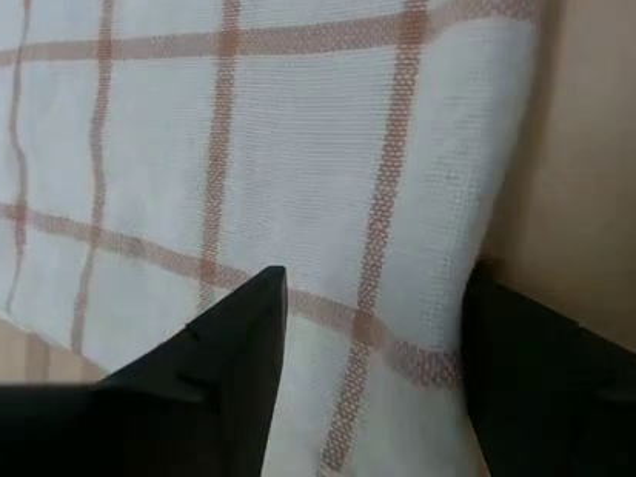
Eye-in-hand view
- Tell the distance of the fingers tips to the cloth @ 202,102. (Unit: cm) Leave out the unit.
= 7
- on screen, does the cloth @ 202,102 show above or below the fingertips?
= above
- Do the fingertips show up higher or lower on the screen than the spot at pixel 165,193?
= lower
